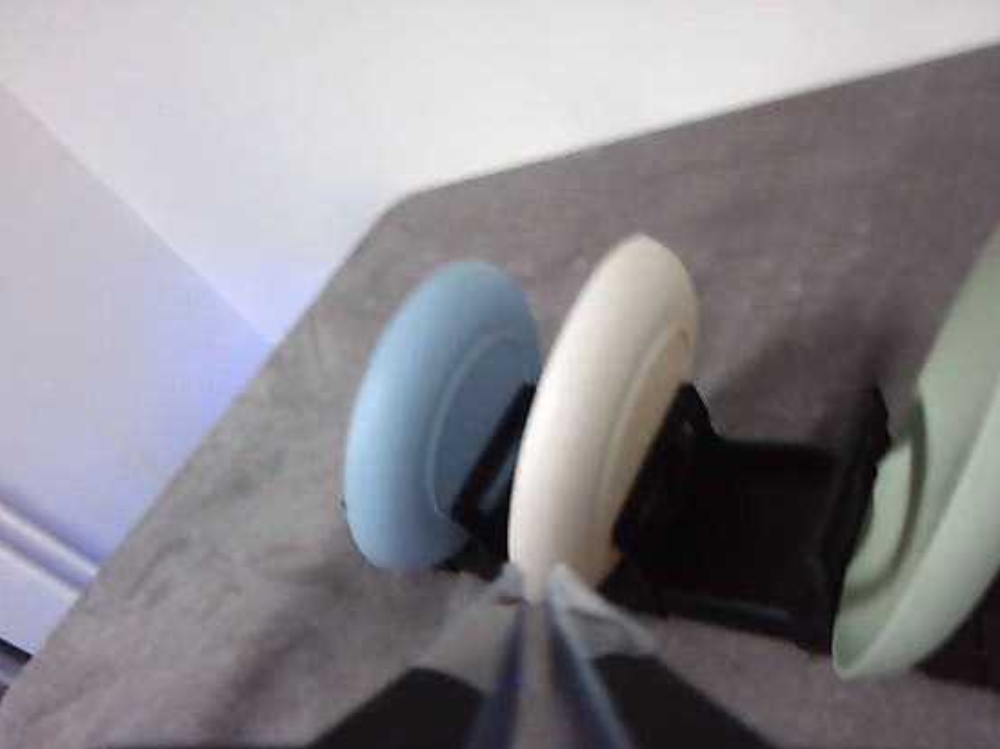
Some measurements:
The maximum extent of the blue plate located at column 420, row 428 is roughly 18.7 cm.
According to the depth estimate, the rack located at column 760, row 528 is 45.9 cm from the camera.
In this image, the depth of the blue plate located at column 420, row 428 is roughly 44.7 cm.
